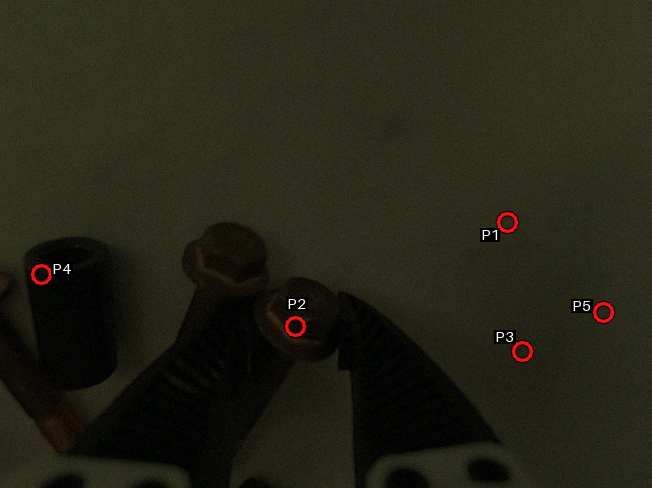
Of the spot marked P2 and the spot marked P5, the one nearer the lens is the spot marked P2.
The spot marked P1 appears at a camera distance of 13.7 centimetres.
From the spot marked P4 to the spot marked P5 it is 15.1 centimetres.
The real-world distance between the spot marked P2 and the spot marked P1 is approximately 6.4 centimetres.
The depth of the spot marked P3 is 15.3 centimetres.
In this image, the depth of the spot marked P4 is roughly 12.2 centimetres.
